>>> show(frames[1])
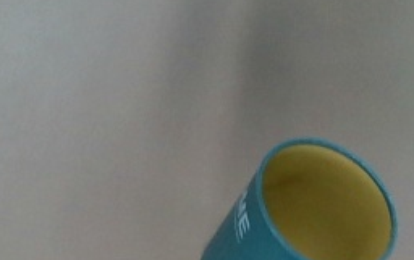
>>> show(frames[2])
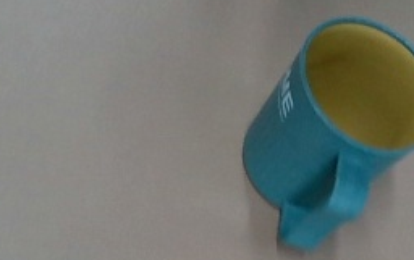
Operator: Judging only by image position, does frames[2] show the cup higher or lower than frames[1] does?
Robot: higher
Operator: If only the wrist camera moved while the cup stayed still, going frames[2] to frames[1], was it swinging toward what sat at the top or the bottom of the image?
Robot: the top
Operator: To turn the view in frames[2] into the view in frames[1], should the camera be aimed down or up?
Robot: up
